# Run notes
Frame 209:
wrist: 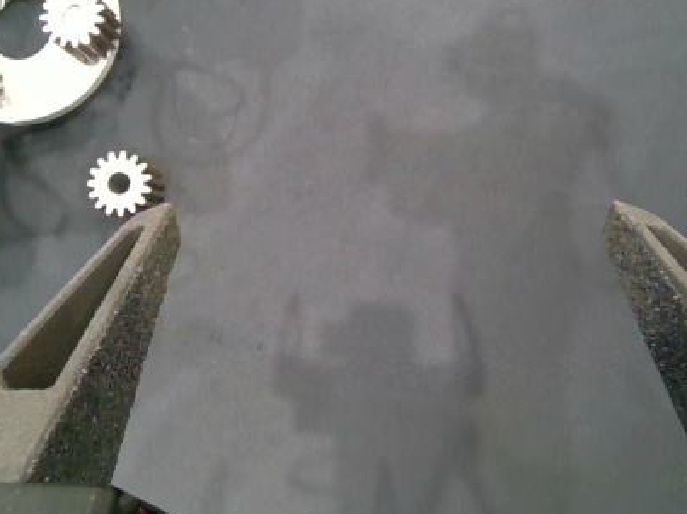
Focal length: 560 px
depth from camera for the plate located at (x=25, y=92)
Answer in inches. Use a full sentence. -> Seen from the camera, the plate located at (x=25, y=92) lies at a depth of 14.8 in.
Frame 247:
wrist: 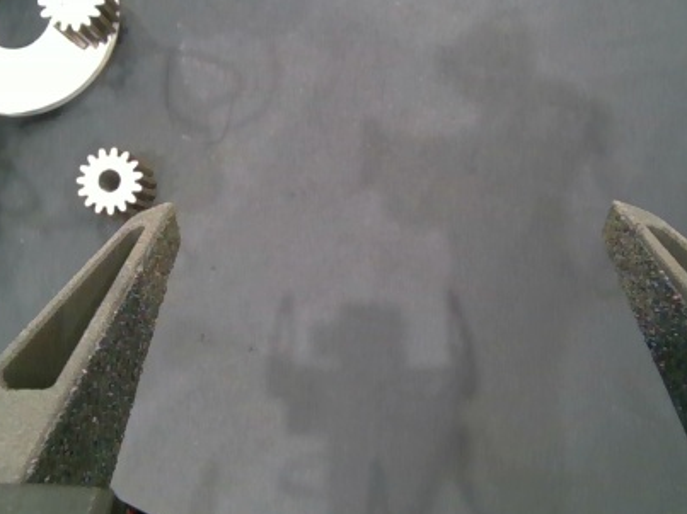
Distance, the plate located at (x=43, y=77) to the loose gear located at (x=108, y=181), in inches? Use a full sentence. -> The 3D distance between the plate located at (x=43, y=77) and the loose gear located at (x=108, y=181) comes to 3.5 in.
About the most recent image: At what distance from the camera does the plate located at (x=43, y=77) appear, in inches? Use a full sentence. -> The distance from the camera to the plate located at (x=43, y=77) is 14.4 in.
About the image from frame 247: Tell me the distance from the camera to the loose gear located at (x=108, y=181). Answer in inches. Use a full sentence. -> Looking through the camera, the loose gear located at (x=108, y=181) is about 13.8 in away.
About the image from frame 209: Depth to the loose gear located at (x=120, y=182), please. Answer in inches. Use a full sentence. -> The range from the camera to the loose gear located at (x=120, y=182) is 14.1 in.
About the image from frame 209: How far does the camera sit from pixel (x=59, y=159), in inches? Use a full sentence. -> Along the camera's viewing axis, pixel (x=59, y=159) is 15.0 in out.
